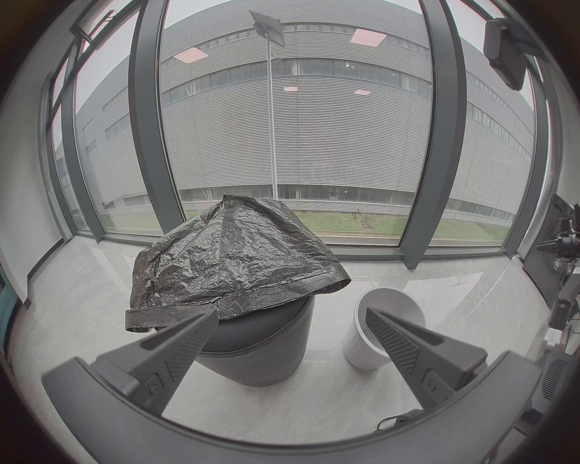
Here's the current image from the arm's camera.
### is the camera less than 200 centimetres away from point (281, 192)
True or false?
True.

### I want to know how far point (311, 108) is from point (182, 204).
0.880 metres.

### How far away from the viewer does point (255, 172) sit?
0.723 metres.

